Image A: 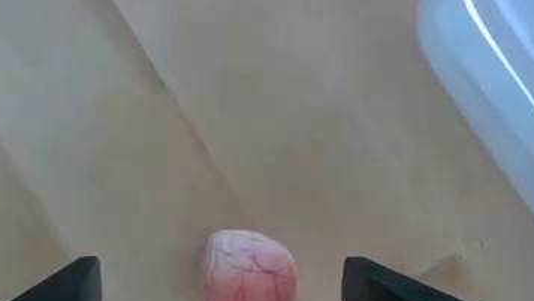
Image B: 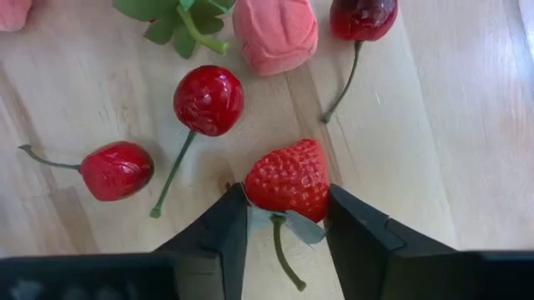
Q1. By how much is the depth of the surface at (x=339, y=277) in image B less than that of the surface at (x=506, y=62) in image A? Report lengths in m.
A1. 0.050 m.

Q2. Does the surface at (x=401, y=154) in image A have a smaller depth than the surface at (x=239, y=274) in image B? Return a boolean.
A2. False

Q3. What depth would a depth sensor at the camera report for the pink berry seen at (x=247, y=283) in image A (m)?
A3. 0.111 m.

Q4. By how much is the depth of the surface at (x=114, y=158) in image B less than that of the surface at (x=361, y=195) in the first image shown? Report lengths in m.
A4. 0.039 m.

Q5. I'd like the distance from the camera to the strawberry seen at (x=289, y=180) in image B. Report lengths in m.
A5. 0.092 m.

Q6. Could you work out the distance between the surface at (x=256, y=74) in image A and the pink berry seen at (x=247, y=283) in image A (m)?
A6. 0.055 m.

